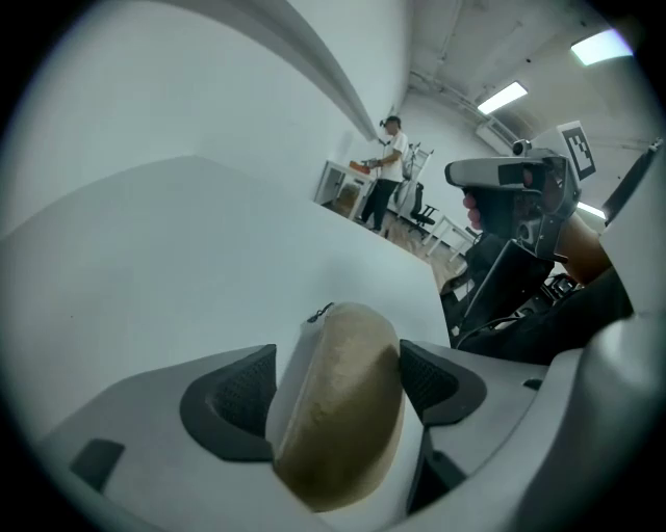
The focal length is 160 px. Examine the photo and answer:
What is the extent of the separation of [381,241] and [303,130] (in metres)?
1.272

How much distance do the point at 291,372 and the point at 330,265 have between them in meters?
0.172

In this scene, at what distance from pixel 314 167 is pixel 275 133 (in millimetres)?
827

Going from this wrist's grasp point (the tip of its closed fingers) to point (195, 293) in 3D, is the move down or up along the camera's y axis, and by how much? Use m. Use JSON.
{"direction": "up", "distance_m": 0.022}

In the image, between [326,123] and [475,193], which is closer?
[475,193]

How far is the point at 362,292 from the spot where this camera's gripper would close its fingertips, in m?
0.137

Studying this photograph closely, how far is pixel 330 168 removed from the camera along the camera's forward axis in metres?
1.824

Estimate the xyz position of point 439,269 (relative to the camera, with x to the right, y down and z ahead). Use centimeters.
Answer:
(192.0, 7.3, 271.7)

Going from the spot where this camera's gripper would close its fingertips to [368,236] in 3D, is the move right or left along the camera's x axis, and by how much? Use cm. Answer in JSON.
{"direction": "right", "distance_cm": 7.1}

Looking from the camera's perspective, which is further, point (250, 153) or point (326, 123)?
point (326, 123)

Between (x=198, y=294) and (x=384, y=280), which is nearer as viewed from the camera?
(x=198, y=294)

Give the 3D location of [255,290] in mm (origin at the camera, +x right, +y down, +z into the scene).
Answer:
(-101, 30, 176)

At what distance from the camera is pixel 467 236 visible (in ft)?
8.404

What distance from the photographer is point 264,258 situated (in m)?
0.221

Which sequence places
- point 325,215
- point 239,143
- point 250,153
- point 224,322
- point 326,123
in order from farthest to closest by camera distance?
1. point 326,123
2. point 250,153
3. point 239,143
4. point 325,215
5. point 224,322

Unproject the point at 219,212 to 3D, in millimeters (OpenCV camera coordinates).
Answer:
(-234, -105, 256)

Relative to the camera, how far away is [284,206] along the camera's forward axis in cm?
36.5

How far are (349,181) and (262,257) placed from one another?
129.83 inches

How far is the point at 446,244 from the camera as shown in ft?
13.271

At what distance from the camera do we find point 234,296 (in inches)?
6.27

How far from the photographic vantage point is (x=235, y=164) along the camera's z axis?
2.320 feet

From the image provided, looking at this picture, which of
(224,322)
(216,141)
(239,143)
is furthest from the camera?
(239,143)

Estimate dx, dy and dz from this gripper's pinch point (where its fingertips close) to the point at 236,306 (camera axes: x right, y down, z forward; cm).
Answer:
(-12.0, -0.9, 4.2)

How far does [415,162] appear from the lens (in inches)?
132.92

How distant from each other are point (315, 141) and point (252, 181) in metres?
1.284

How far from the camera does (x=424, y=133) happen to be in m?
3.005

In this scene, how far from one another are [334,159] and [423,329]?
2.337 metres
